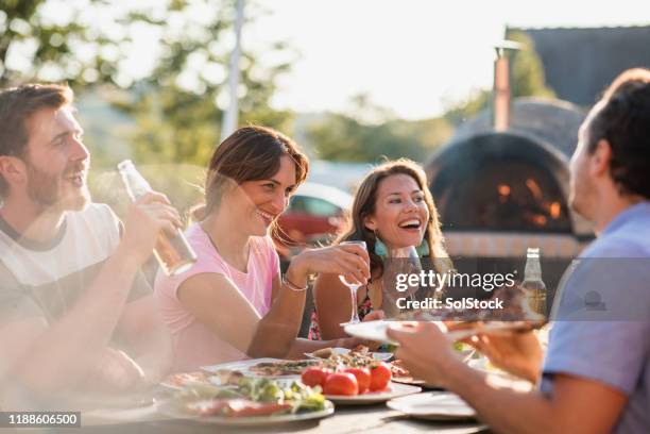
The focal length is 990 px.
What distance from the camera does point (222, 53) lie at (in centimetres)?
1964

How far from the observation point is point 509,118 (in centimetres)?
1442

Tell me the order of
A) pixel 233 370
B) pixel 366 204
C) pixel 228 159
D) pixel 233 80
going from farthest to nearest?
pixel 233 80
pixel 366 204
pixel 228 159
pixel 233 370

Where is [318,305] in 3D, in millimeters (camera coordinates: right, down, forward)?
(-30, 382, 4277)

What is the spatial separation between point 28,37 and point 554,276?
10866 millimetres

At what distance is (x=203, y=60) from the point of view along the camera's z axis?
1945 cm

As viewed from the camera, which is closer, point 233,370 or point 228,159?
point 233,370

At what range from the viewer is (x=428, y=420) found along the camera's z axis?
2666 millimetres

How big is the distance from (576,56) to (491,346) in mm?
29885

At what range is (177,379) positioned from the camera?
2.83 meters

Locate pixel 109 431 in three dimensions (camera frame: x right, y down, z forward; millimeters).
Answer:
(-531, 528, 2447)

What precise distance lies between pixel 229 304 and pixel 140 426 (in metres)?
1.07

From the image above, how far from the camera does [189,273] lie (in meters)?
3.58

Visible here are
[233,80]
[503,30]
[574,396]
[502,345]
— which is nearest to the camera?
[574,396]

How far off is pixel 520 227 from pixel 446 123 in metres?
44.2

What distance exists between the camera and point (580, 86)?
3122cm

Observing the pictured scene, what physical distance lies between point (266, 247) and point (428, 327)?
2.13 meters

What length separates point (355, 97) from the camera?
185 ft

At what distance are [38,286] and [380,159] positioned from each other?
276cm

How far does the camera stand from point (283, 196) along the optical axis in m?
3.90

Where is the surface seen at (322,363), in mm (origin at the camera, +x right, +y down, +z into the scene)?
(-8, 462, 3141)

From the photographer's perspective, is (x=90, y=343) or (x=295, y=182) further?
(x=295, y=182)

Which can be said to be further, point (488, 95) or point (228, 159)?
point (488, 95)
